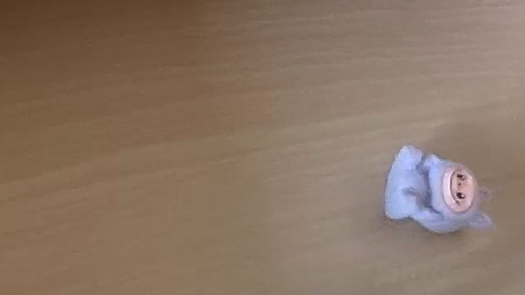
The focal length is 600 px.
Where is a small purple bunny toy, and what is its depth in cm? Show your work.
Location: (431, 191)
Edge pixels: (387, 178), (481, 207)
Apparent size = √((481 − 387)² + (207 − 178)²) = 98 px
Real size ≈ 4.2 cm
Distance = focal length × real size ÷ apparent size = 600 × 4.2 ÷ 98 = 25.7 cm
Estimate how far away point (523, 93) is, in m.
0.295
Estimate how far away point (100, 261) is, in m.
0.203
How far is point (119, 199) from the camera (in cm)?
21.1
